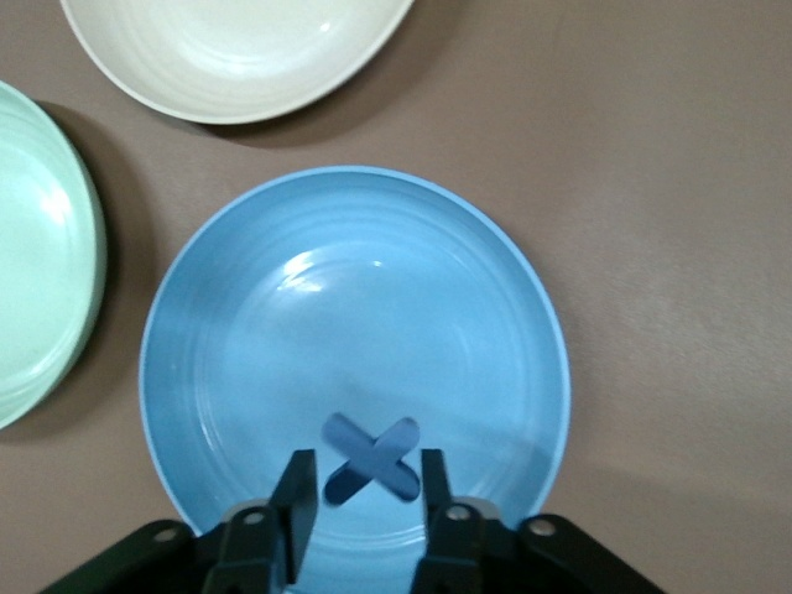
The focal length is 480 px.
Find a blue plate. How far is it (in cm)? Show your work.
Pixel: (348, 312)
Edge pixels: (167, 489), (530, 267)
Apparent size = √((530 - 167)² + (489 - 267)²) = 426 px
Physical size ≈ 19.7 cm
Depth = focal length · physical size / apparent size = 480 · 19.7 / 426 = 22.2 cm
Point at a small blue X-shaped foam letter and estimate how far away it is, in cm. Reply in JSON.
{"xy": [375, 458], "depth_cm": 16.2}
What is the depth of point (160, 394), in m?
0.232
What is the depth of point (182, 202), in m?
0.254
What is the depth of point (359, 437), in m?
0.160
